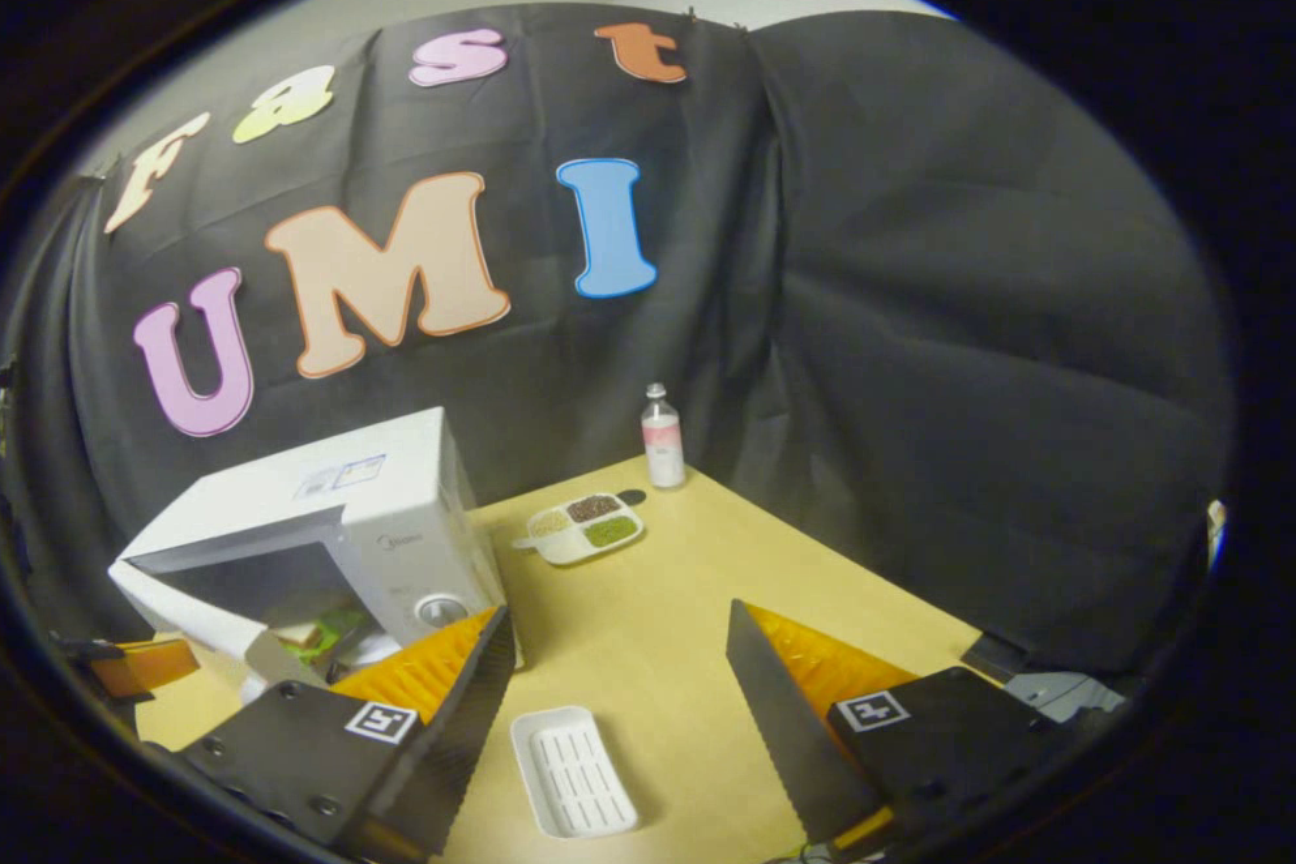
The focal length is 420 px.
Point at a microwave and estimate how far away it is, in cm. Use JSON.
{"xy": [319, 529], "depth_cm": 26.8}
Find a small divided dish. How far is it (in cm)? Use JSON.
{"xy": [586, 525], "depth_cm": 61.4}
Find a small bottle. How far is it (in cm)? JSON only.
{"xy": [661, 420], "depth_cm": 64.1}
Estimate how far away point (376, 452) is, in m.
0.378
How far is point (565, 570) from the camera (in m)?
0.537
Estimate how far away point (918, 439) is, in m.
0.680
